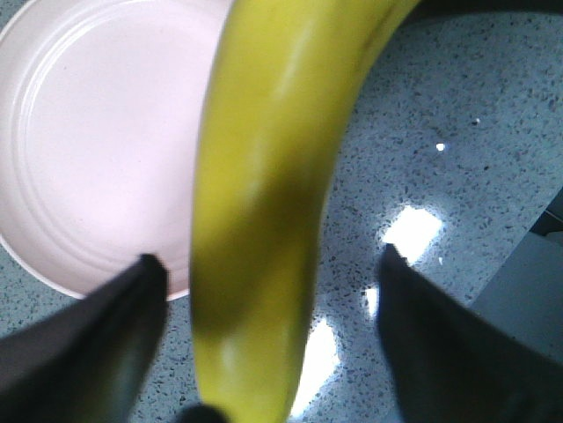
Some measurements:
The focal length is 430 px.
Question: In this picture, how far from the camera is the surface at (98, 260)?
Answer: The depth is 26.1 cm.

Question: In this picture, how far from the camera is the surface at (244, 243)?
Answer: The depth is 10.0 cm.

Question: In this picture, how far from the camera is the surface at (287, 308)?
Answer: The depth is 10.6 cm.

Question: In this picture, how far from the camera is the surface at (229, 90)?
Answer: The depth is 9.6 cm.

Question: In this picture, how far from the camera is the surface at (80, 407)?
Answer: The depth is 7.6 cm.

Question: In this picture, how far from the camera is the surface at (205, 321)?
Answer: The depth is 11.0 cm.

